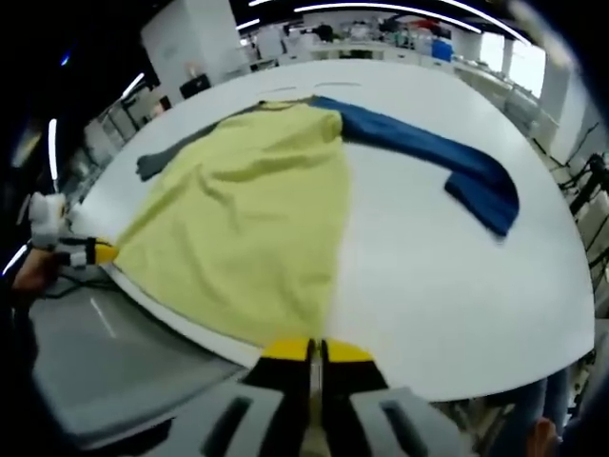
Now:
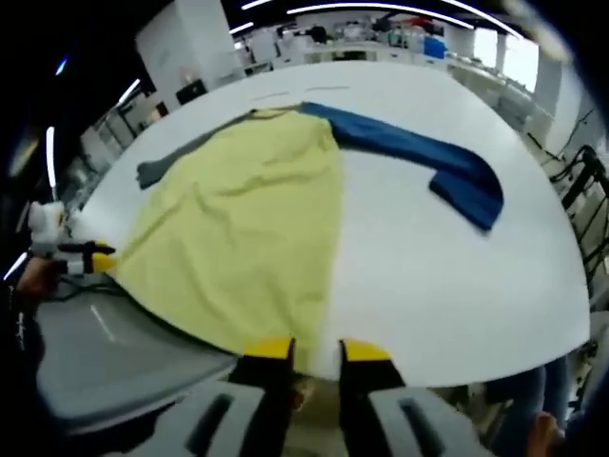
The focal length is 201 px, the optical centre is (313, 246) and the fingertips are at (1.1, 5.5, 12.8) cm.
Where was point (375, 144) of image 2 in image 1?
[390, 141]
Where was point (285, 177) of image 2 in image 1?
[293, 165]
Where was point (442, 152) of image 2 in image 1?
[459, 154]
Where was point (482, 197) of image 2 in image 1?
[497, 201]
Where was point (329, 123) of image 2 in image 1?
[341, 116]
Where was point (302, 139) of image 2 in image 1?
[311, 130]
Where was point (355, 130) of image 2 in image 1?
[368, 126]
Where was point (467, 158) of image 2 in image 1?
[484, 161]
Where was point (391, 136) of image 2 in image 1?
[407, 135]
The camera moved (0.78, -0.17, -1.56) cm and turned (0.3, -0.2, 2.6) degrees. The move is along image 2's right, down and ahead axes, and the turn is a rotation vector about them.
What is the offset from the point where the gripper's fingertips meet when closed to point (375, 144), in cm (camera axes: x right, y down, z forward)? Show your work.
In image 1: (390, 141)
Lens distortion: too large to triangulate
Depth by eye: about 22.1 cm
Right of the camera: about 7.9 cm
Down from the camera: about -12.9 cm
From the fingertips = (right, down, depth) - fingertips = (7.9, -12.9, 22.1) - (1.1, 5.5, 12.8) = (6.8, -18.4, 9.3) cm
Between the fingers? no
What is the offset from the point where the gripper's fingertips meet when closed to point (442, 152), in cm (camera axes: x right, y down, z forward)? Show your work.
In image 1: (459, 154)
Lens distortion: too large to triangulate
Depth by eye: about 19.7 cm
Right of the camera: about 16.6 cm
Down from the camera: about -12.0 cm
From the fingertips = (right, down, depth) - fingertips = (16.6, -12.0, 19.7) - (1.1, 5.5, 12.8) = (15.5, -17.5, 6.9) cm
Between the fingers? no
